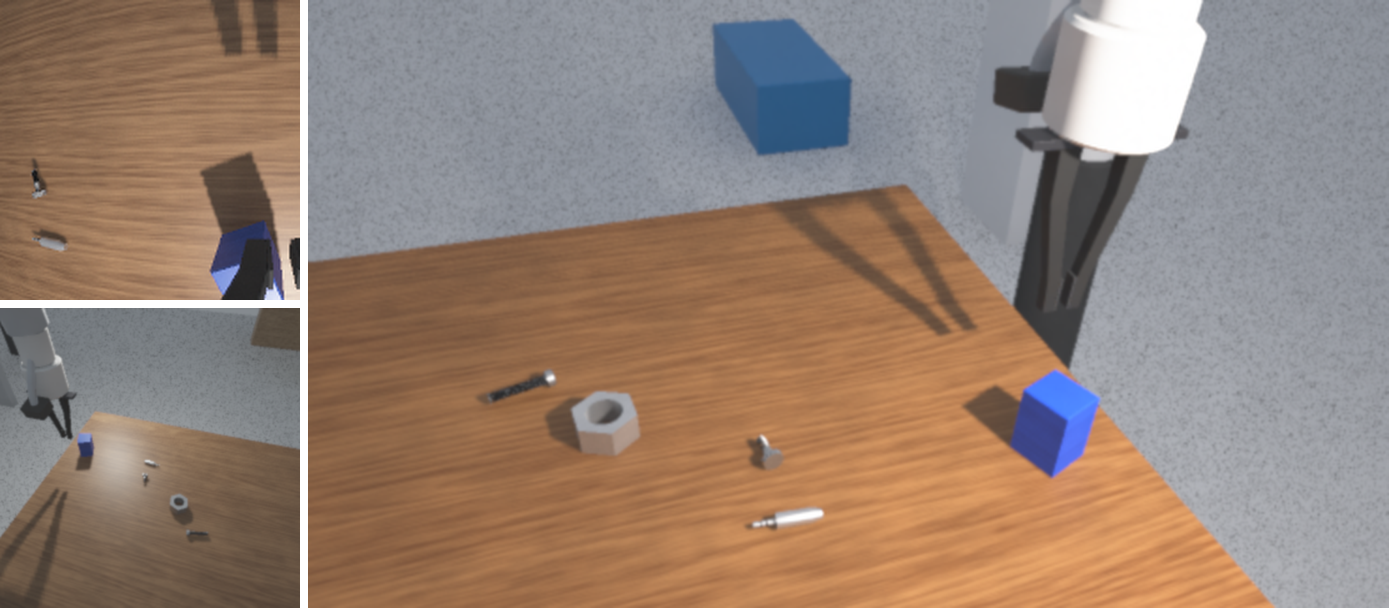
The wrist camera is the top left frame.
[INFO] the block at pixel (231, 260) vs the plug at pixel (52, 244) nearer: The block.
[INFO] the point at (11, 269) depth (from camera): 31 centimeters.
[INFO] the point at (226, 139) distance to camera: 20 centimeters.
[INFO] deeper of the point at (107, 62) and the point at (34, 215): The point at (34, 215).
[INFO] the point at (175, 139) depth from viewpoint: 21 centimeters.
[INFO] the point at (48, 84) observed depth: 25 centimeters.
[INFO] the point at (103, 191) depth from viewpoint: 24 centimeters.
